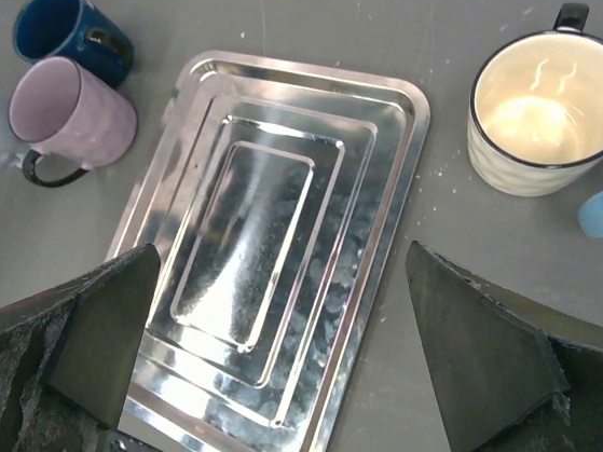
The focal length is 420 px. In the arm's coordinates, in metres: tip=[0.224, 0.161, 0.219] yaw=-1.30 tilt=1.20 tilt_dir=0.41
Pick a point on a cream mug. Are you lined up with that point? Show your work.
Cream mug: at (551, 112)
Spot straight below the gripper: (371, 296)
Offset right in the picture ≈ 0.145 m
Offset up in the picture ≈ 0.130 m
Picture right, in the arm's axes = (cos(yaw), sin(yaw)) = (cos(-1.30), sin(-1.30)) = (0.267, -0.964)
Picture up, in the arm's axes = (-sin(yaw), cos(yaw)) = (0.964, 0.267)
Move = offset right · picture right + offset up · picture up = 0.145 · (0.267, -0.964) + 0.130 · (0.964, 0.267) = (0.164, -0.105) m
New position = tip + move = (0.224, 0.161) + (0.164, -0.105) = (0.388, 0.056) m
Distance to move = √(0.164² + (-0.105)²) = 0.195 m
Lined up (within 0.02 m)? 0.195 ≥ 0.02, so no
